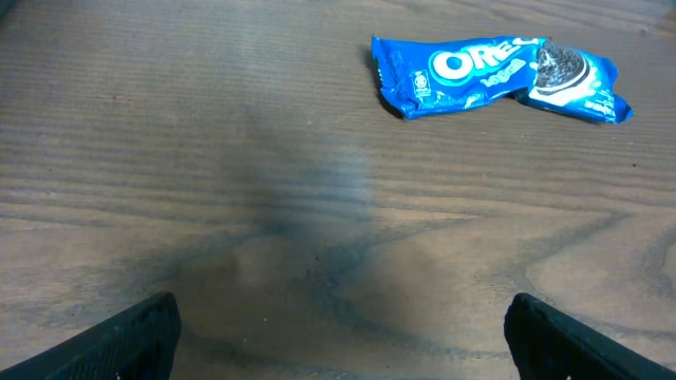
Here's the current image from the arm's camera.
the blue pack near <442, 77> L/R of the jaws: Right
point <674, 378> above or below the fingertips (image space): Below
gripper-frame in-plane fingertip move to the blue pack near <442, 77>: 0.065 m to the right and 0.041 m up
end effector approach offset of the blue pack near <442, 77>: 0.155 m
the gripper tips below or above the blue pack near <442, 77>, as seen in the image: Below
